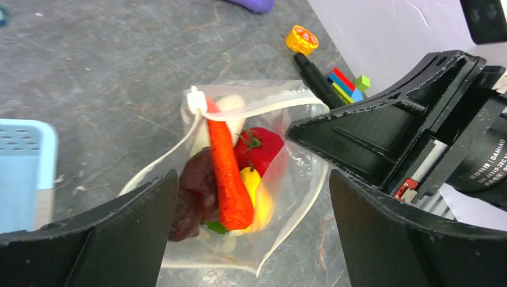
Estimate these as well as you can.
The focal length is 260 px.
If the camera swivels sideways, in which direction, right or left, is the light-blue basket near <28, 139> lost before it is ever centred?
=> right
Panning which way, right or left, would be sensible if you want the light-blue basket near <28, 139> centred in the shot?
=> left
